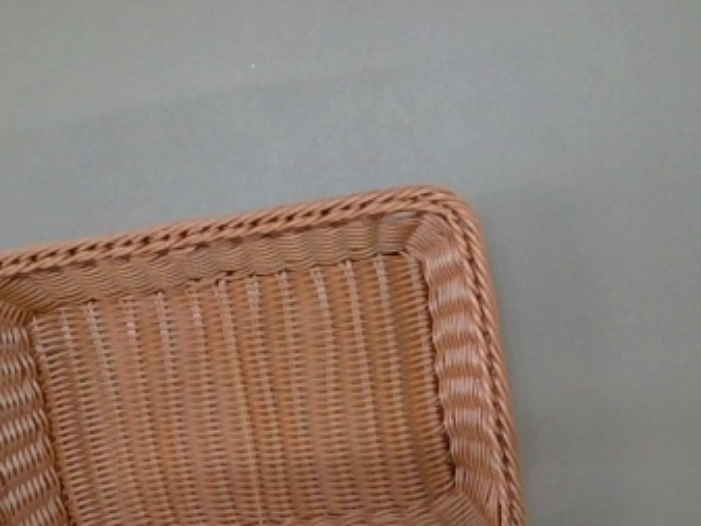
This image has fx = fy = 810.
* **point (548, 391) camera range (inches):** 22
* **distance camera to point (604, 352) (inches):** 22
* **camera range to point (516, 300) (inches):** 22
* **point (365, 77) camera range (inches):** 22
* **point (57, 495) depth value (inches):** 22
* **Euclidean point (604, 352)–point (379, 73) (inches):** 10
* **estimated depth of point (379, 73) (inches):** 22
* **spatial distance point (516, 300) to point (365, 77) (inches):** 7
